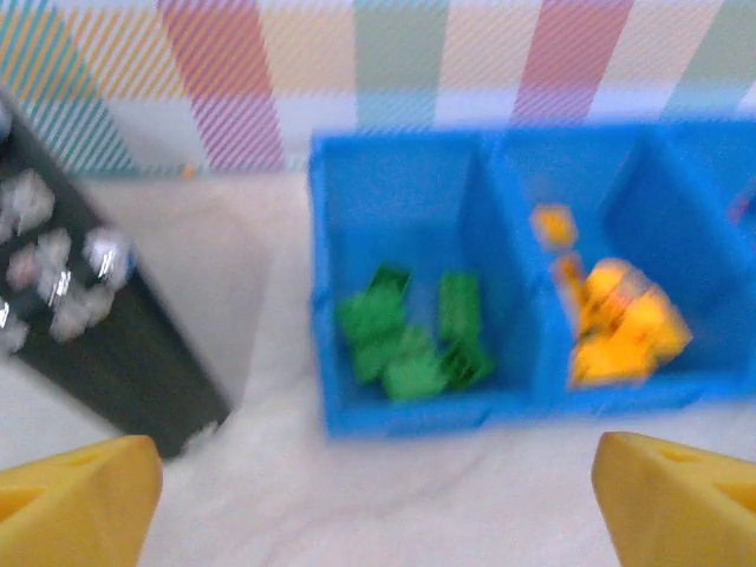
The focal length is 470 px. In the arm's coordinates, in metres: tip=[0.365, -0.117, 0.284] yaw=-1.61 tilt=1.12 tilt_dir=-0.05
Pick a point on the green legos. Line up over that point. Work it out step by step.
Green legos: at (414, 343)
Going straight down, the gripper lands: below the image
Error right in the image ≈ 0.041 m
Error up in the image ≈ 0.165 m
Image right, in the arm's axes = (cos(yaw), sin(yaw)) = (cos(-1.61), sin(-1.61)) = (-0.039, -0.999)
Image up, in the arm's axes = (-sin(yaw), cos(yaw)) = (0.999, -0.039)
Move = error right · image right + error up · image up = 0.041 · (-0.039, -0.999) + 0.165 · (0.999, -0.039) = (0.163, -0.047) m
Goal = tip + move = (0.365, -0.117) + (0.163, -0.047) = (0.528, -0.164) m
Length of the move = √(0.163² + (-0.047)²) = 0.170 m
Lined up before the move (within 0.02 m)? 0.170 ≥ 0.02, so no
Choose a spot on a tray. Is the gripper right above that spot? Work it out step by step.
Tray: at (96, 332)
Going straight down, the gripper lands: below the image
Error right in the image ≈ -0.120 m
Error up in the image ≈ 0.079 m
Image right, in the arm's axes = (cos(yaw), sin(yaw)) = (cos(-1.61), sin(-1.61)) = (-0.039, -0.999)
Image up, in the arm's axes = (-sin(yaw), cos(yaw)) = (0.999, -0.039)
Move = error right · image right + error up · image up = -0.120 · (-0.039, -0.999) + 0.079 · (0.999, -0.039) = (0.084, 0.117) m
Goal = tip + move = (0.365, -0.117) + (0.084, 0.117) = (0.449, 0.000) m
Length of the move = √(0.084² + 0.117²) = 0.144 m
Lined up (within 0.02 m)? 0.144 ≥ 0.02, so no
